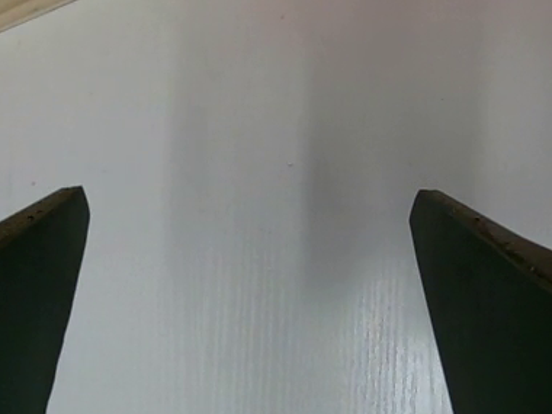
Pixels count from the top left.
the surface at (366,89) range from camera (cm) = 25
Euclidean the surface at (366,89)–the surface at (343,159) (cm) = 3
distance the surface at (103,326) to the surface at (236,21) (cm) = 17
lens-to-surface at (477,407) distance (cm) = 12
